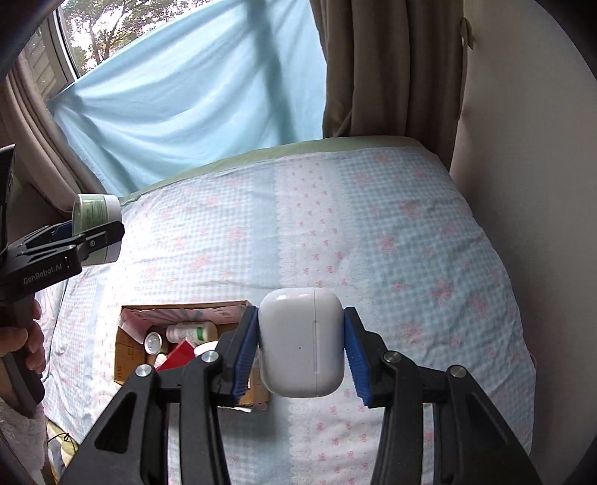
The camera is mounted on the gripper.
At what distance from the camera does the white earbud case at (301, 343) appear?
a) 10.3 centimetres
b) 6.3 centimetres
a) 10.3 centimetres
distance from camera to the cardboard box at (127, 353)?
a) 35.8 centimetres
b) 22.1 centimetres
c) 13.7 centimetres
a) 35.8 centimetres
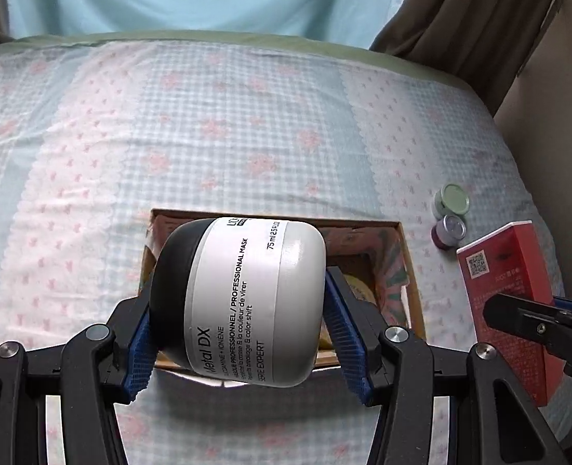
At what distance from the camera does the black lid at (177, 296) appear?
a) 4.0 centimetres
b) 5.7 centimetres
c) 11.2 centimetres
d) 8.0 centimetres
d) 8.0 centimetres
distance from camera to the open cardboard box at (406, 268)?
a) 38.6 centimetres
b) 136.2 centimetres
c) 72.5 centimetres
a) 38.6 centimetres
